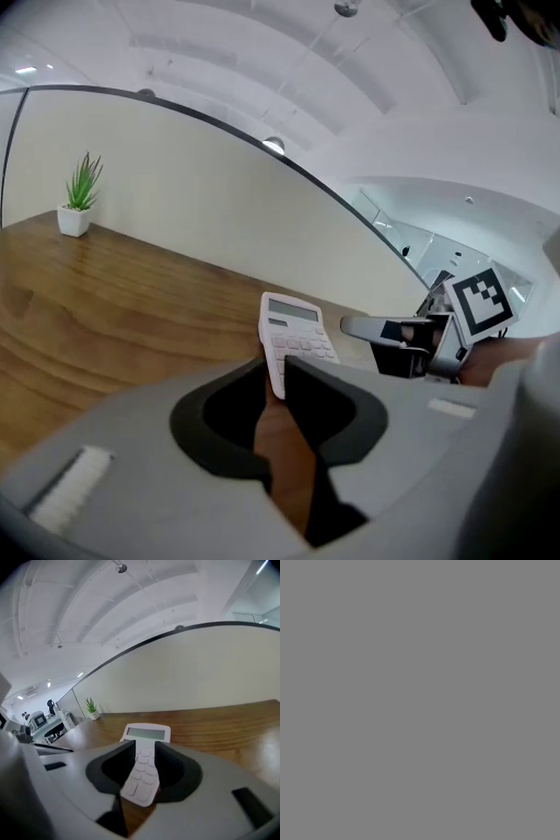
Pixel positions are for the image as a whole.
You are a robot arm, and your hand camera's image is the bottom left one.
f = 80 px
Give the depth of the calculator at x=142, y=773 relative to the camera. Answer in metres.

That's 0.107 metres.

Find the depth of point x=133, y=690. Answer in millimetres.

Somewhere near 337 millimetres.

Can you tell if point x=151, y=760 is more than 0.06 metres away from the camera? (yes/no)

Yes.

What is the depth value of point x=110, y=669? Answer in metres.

The camera is 0.355 metres from point x=110, y=669.

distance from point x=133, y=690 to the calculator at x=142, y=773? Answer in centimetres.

Looks like 28.1 centimetres.

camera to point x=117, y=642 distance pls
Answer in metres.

Estimated at 3.770 metres.

